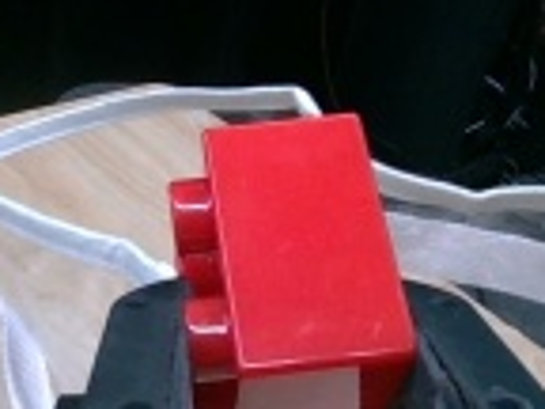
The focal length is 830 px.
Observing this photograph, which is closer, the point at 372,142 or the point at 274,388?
the point at 274,388

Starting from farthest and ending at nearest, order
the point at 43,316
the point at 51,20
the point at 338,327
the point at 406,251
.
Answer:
the point at 51,20 → the point at 406,251 → the point at 43,316 → the point at 338,327

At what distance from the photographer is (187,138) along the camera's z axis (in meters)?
0.669

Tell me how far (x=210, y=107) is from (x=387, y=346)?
269mm

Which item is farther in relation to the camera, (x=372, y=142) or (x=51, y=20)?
(x=372, y=142)

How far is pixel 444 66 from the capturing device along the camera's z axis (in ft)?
5.466

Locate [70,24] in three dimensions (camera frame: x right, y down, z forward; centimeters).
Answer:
(-40.3, -35.4, 164.8)

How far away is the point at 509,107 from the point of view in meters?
1.975

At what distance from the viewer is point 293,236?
96mm

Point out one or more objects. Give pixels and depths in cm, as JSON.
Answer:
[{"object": "red brick", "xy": [297, 274], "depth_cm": 9.4}]

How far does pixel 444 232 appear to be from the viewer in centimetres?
34.6

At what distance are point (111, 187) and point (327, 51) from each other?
4.128ft

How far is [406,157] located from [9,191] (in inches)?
51.73

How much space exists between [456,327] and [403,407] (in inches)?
0.44

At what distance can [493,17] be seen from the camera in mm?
1577

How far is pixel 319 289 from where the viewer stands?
0.094 metres

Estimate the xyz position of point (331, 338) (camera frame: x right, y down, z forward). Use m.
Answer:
(0.006, 0.015, 0.091)

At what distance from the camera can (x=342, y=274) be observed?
95mm
